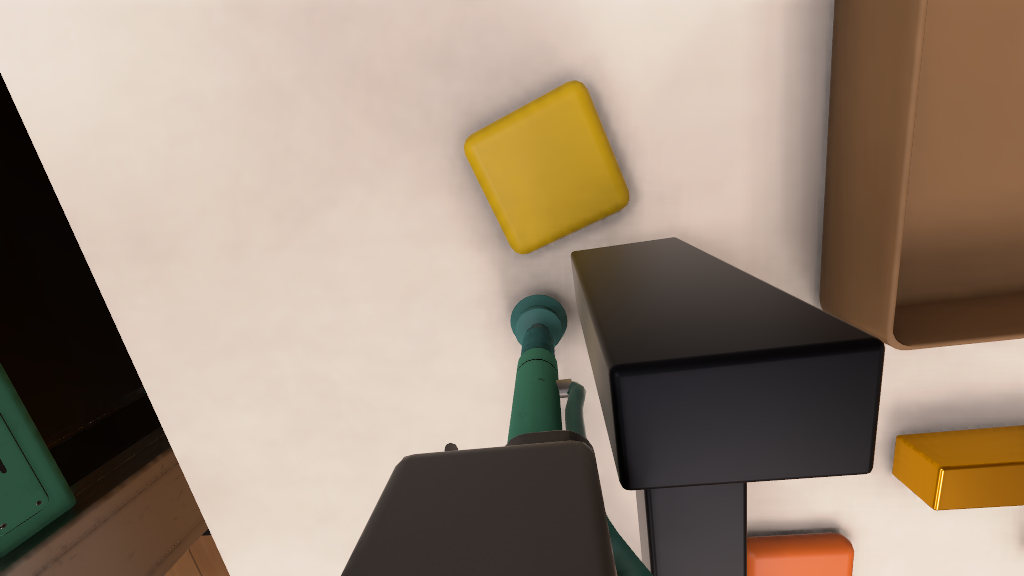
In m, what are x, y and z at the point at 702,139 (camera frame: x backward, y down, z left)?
(-0.208, -0.078, -0.099)

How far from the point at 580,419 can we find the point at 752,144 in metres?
0.173

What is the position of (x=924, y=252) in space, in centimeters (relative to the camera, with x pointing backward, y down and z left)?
(-21.2, -1.9, -22.0)

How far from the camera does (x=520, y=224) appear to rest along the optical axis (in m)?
0.211

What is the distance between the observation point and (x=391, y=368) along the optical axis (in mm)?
260

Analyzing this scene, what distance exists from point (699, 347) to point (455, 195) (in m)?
0.174

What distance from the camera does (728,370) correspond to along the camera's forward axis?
0.075 meters

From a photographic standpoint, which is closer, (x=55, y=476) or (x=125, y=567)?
(x=55, y=476)

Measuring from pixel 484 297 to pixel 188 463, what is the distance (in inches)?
10.32

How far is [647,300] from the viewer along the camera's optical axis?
0.110 meters

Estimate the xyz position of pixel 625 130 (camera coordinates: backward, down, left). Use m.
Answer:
(-0.209, -0.083, -0.060)

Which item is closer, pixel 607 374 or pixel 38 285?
pixel 607 374

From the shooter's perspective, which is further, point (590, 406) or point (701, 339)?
point (590, 406)

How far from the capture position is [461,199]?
0.741 feet

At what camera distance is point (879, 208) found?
6.84 inches

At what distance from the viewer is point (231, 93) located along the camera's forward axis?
0.219m

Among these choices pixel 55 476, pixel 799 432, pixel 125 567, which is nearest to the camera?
pixel 799 432

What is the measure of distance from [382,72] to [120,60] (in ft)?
0.484

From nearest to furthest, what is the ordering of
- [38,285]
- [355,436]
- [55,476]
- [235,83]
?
[235,83] < [355,436] < [55,476] < [38,285]

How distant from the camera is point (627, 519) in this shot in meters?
0.280

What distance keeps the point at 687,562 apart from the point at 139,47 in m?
0.350

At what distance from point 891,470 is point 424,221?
33.2 centimetres

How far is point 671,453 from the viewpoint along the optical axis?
0.081 metres
